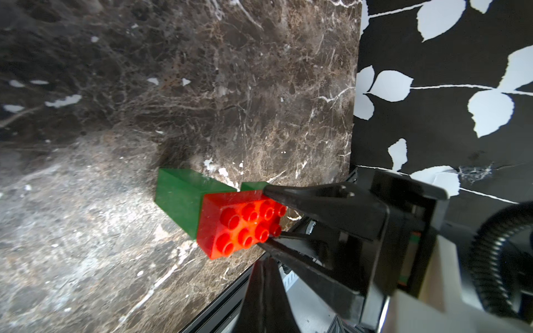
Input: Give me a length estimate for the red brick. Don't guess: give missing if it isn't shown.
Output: around 5.6 centimetres
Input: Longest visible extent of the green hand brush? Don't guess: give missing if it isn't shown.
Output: missing
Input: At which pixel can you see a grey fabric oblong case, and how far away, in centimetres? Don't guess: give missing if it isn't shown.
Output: missing
